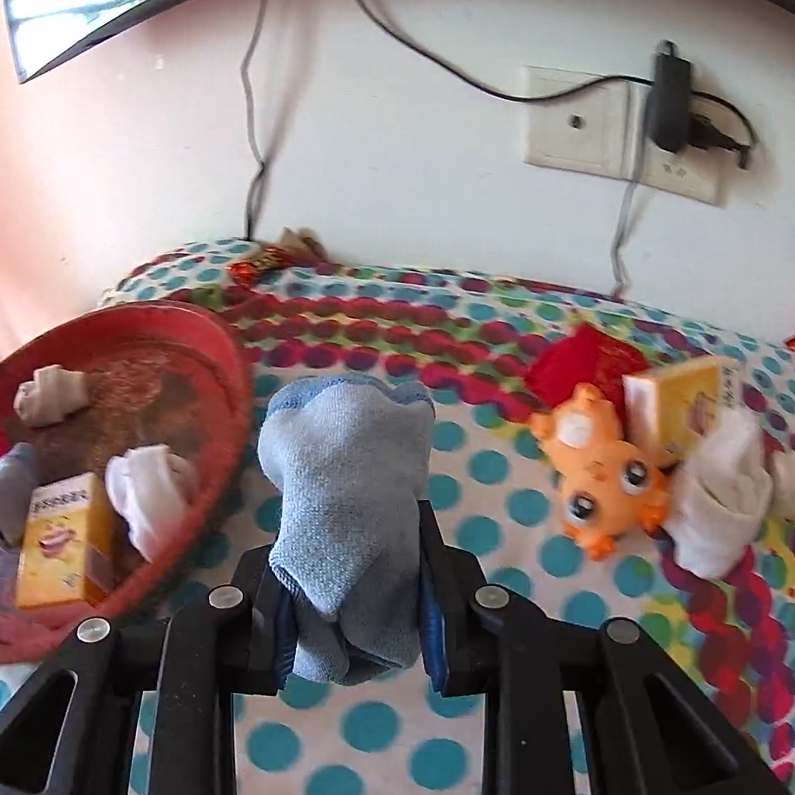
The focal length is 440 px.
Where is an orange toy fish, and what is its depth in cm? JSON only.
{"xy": [605, 481], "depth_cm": 18.1}
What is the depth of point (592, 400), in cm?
20.6
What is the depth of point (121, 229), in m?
0.53
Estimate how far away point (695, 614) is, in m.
0.16
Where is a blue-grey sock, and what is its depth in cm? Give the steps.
Location: (350, 474)
Edges: (279, 525), (419, 533)
Apparent size = √((419 − 279)² + (533 − 525)²) = 140 px
Physical size ≈ 3.1 cm
Distance = focal length × physical size / apparent size = 440 × 3.1 / 140 = 9.7 cm
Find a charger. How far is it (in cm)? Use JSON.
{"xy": [670, 103], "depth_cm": 18.3}
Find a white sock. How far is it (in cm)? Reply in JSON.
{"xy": [719, 510], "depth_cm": 14.7}
